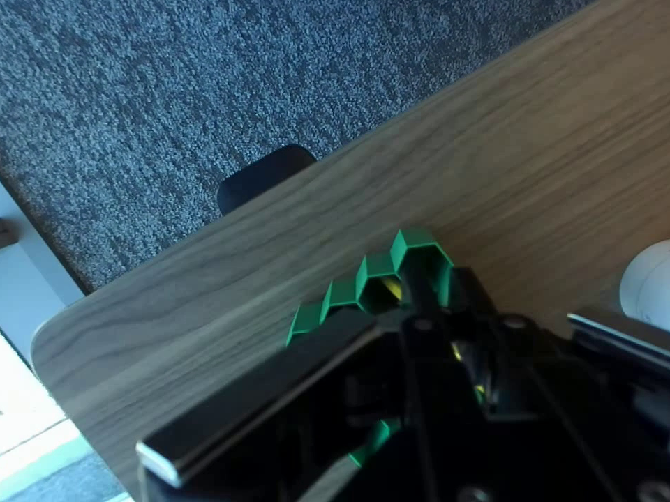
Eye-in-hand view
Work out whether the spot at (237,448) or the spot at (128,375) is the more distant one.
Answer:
It's the spot at (128,375).
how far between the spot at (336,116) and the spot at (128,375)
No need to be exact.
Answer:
Straight line: 30 inches.
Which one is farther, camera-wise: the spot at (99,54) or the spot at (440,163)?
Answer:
Farther: the spot at (99,54)
